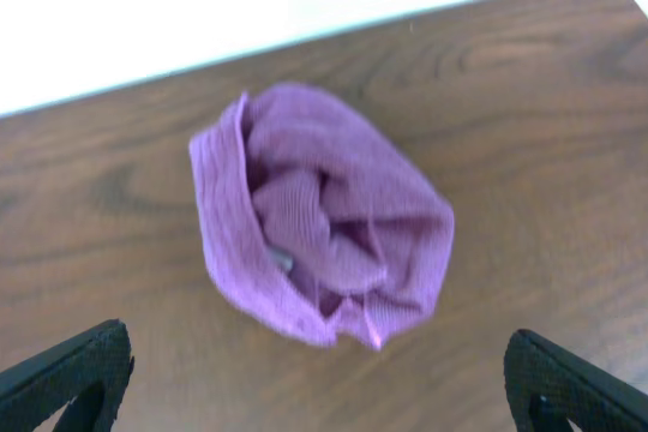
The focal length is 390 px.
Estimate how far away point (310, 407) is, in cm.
22.5
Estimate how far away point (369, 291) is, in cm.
22.2
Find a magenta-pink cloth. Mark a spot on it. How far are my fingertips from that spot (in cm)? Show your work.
Where the fingertips would meet: pixel (314, 357), depth ≈ 9.5 cm
Magenta-pink cloth: pixel (315, 197), depth ≈ 18.5 cm
Forward = object depth - fingertip depth = 18.5 - 9.5 = 9.0 cm
Right of the fingertips ≈ 0.0 cm
Down from the fingertips ≈ -4.3 cm
Distance = sqrt(forward^2 + right^2 + down^2) = sqrt(9.0^2 + 0.0^2 + (-4.3)^2) = 10.0 cm
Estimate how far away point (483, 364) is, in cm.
23.6
